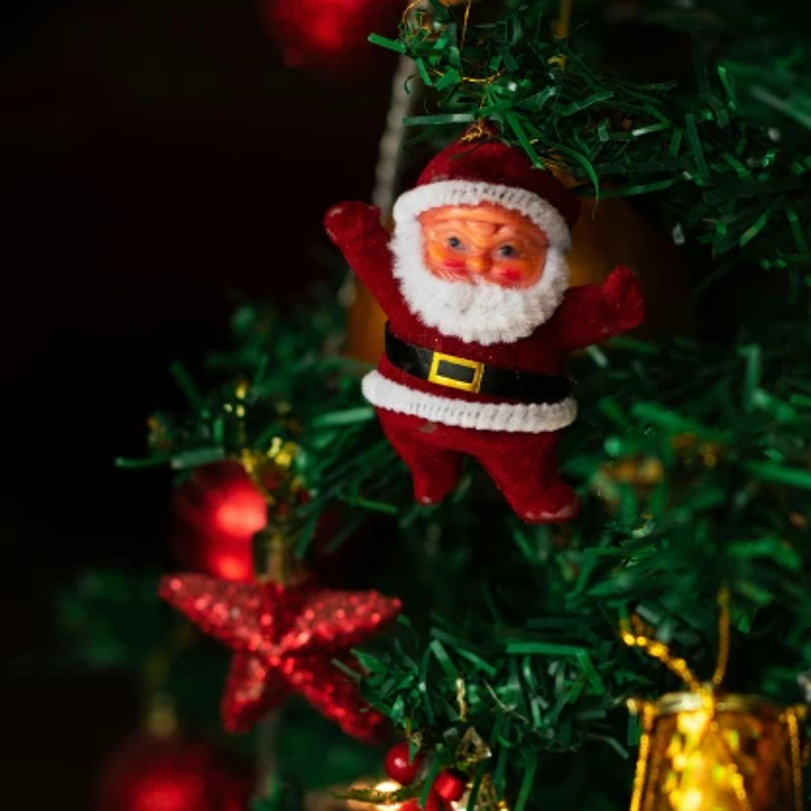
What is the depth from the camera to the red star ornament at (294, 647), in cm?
56.0
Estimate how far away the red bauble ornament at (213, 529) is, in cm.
60.5
